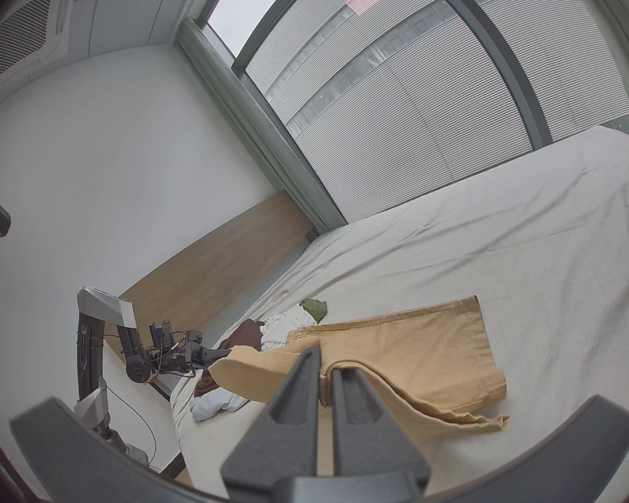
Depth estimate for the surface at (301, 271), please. 108.1 cm.
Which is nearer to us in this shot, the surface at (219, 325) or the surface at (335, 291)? The surface at (335, 291).
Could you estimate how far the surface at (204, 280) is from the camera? 100.4 cm.
